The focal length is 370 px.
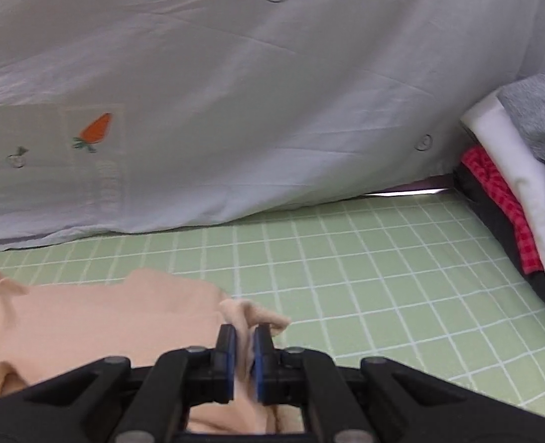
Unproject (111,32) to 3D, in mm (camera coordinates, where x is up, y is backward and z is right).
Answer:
(204, -335, -167)

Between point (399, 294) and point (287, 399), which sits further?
point (399, 294)

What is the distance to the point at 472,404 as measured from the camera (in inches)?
2.37

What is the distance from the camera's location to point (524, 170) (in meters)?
0.341

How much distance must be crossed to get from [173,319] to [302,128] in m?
0.259

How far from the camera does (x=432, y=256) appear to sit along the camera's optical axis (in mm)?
402

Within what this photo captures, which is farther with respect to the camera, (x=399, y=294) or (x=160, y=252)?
(x=160, y=252)

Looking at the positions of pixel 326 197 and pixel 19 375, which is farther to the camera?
pixel 326 197

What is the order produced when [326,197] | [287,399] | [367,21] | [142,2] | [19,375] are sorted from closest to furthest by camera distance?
[287,399] < [19,375] < [142,2] < [367,21] < [326,197]

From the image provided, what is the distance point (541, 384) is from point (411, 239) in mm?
235

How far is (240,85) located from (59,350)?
0.326 metres

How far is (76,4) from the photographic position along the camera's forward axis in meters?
0.308

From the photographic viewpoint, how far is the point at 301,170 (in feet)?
1.474

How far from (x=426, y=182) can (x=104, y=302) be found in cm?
45.8

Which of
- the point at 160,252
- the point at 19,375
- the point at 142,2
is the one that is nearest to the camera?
the point at 19,375

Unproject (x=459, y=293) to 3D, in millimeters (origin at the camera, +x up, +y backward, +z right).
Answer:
(-72, -349, 194)

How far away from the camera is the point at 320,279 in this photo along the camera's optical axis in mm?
383

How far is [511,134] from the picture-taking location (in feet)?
1.214

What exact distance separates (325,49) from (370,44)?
5.2 centimetres

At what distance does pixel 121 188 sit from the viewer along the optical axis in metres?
0.469

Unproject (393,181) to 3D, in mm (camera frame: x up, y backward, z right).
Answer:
(57, -500, 168)

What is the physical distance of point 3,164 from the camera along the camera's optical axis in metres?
0.420

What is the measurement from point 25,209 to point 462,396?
57.6 cm
